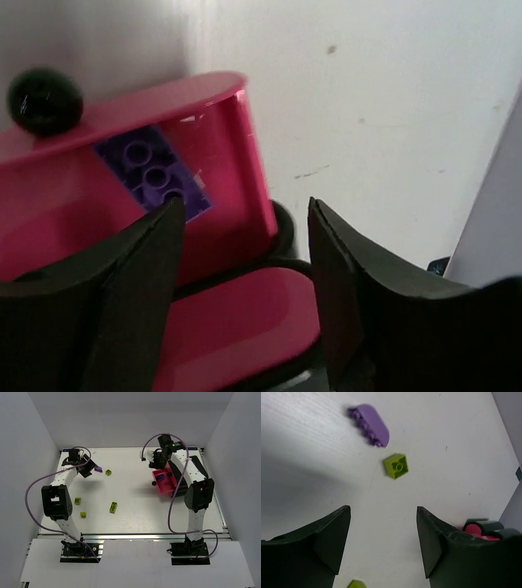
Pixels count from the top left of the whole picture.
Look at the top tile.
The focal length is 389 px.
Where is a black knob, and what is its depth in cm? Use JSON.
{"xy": [45, 100], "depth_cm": 16.2}
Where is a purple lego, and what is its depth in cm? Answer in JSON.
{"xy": [154, 172], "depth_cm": 19.8}
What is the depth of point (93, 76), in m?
0.25
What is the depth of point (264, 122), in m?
0.30
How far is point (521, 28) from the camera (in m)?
0.34
